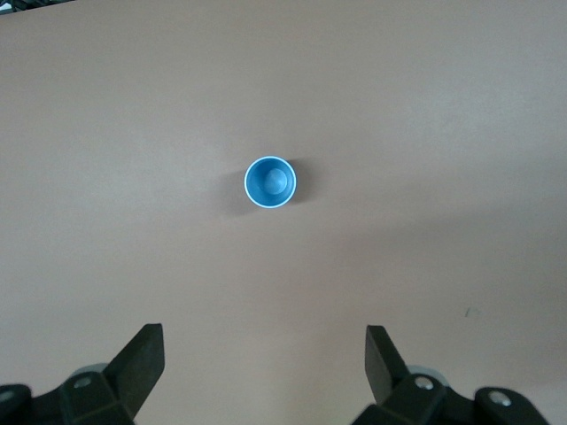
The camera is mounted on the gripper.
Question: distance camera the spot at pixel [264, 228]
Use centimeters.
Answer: 62.4cm.

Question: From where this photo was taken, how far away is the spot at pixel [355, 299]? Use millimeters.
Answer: 637mm.

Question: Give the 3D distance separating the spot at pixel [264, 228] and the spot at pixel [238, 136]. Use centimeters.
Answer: 17.0cm.

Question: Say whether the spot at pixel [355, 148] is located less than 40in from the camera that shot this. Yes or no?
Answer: Yes.

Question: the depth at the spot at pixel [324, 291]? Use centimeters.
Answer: 63.6cm.

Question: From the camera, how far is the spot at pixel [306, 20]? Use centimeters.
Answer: 58.2cm.

